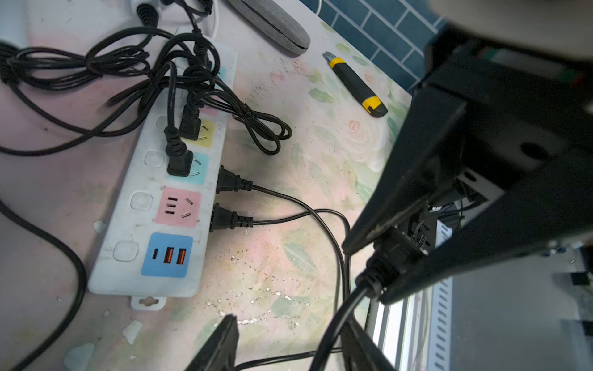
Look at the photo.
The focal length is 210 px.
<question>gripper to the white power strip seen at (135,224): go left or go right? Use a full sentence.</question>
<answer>Compared with the jaws, the white power strip seen at (135,224) is off to the left.</answer>
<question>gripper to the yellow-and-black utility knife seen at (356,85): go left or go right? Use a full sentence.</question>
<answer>Compared with the jaws, the yellow-and-black utility knife seen at (356,85) is off to the right.</answer>
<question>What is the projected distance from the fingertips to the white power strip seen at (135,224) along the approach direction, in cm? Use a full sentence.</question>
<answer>The along-axis distance from the fingertips to the white power strip seen at (135,224) works out to 8.5 centimeters.</answer>
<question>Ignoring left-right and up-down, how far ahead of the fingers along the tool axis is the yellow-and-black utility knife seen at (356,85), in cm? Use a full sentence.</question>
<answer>The forward offset of the yellow-and-black utility knife seen at (356,85) from the gripper's fingertips along the gripper's pointing direction is 38.2 centimeters.</answer>
